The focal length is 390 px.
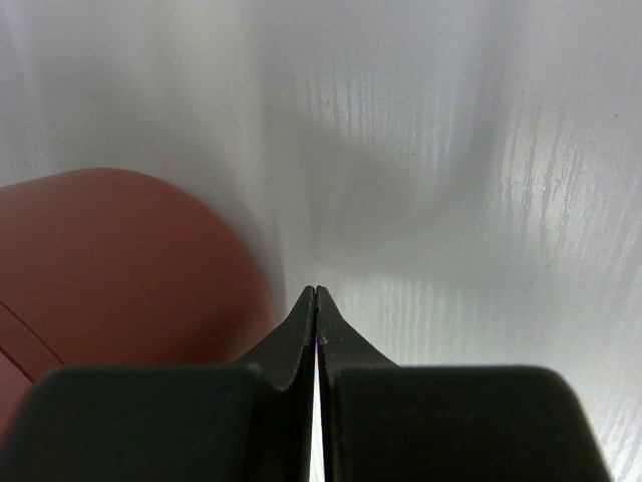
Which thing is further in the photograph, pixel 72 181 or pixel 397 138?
pixel 72 181

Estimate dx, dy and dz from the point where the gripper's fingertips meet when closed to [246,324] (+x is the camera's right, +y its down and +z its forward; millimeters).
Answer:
(-26, 11, -1)

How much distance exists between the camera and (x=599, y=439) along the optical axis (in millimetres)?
149

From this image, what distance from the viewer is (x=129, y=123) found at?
168mm

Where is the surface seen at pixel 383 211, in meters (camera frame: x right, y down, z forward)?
(0.024, -0.011, 0.144)

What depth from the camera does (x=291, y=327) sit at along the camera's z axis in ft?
0.338

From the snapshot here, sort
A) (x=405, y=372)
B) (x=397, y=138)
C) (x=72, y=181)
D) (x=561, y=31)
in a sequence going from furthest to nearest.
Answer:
(x=72, y=181) → (x=397, y=138) → (x=561, y=31) → (x=405, y=372)

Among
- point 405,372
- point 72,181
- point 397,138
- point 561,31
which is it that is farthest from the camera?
point 72,181

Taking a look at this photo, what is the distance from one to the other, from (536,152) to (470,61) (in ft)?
0.112

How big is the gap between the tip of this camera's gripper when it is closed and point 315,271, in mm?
18

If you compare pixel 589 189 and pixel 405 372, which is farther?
pixel 589 189

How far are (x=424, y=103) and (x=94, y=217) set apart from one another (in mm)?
117

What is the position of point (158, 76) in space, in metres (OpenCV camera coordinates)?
(-0.064, -0.066, 0.155)

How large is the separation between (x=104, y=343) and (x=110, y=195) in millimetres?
65

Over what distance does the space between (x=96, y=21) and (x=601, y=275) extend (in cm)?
20.9

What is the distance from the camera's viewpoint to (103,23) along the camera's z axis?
155 mm

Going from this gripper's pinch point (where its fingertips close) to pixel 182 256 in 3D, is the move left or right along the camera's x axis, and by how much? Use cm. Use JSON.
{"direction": "left", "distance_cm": 4.7}

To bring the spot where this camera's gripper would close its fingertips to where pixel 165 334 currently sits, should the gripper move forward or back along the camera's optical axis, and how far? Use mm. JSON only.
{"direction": "back", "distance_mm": 29}

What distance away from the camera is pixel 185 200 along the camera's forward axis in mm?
163

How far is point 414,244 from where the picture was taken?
145mm

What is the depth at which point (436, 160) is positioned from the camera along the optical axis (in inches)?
5.16

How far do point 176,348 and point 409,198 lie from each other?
9.2 cm

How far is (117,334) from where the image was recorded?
0.362 ft

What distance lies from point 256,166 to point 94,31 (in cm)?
8.6

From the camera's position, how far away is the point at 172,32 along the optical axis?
0.479 ft

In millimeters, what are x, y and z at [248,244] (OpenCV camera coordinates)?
(-31, 1, 171)

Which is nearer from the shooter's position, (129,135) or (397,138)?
(397,138)
